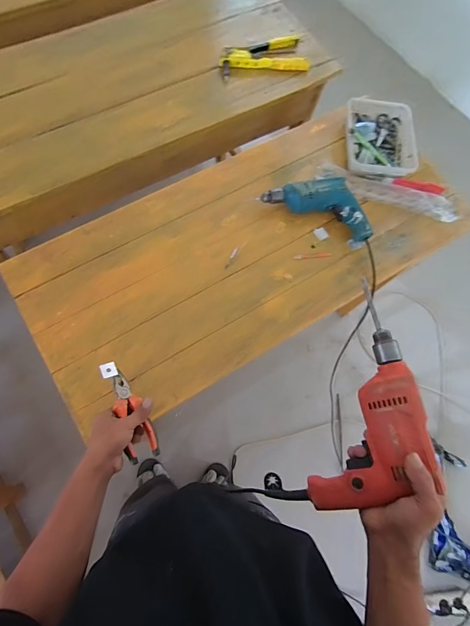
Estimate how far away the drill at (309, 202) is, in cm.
83.7
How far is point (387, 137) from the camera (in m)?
0.88
